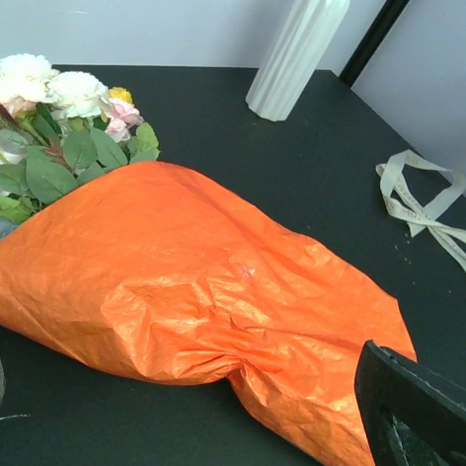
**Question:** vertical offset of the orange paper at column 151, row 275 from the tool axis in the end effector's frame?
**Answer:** down: 3.6in

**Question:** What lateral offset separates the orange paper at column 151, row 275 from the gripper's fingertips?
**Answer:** left: 1.0in

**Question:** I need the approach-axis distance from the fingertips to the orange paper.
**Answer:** 7.4in

